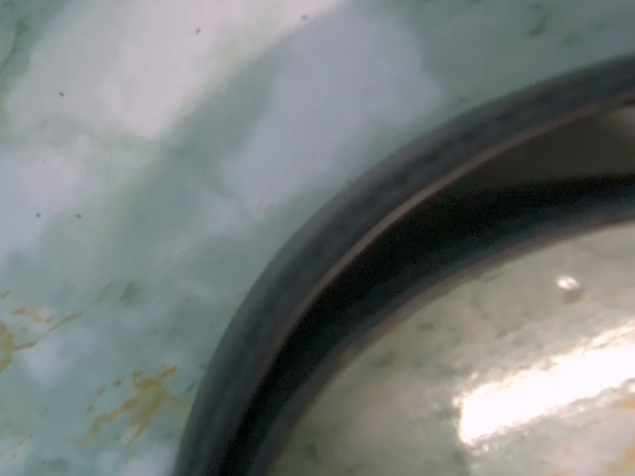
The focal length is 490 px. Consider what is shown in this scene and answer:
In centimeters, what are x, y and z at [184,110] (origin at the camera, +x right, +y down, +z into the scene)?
(-2.3, -2.1, 8.3)

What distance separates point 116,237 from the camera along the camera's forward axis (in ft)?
0.281

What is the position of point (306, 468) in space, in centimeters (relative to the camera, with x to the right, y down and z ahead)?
(-0.3, 4.0, 9.4)

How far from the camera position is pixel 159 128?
0.272ft

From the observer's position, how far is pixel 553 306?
0.091 metres

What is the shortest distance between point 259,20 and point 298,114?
16 mm

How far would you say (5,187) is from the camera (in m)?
0.083

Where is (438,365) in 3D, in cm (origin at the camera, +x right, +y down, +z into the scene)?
(1.9, 2.0, 9.2)

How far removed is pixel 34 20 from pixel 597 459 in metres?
0.118

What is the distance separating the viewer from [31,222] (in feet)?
0.278

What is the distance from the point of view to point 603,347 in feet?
0.302

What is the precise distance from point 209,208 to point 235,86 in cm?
2.0

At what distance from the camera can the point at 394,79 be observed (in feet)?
0.274

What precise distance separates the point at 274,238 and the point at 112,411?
0.046m

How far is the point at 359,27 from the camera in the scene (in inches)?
3.23

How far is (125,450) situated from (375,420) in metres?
0.048

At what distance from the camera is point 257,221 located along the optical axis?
8.6cm

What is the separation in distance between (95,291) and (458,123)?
0.222 feet
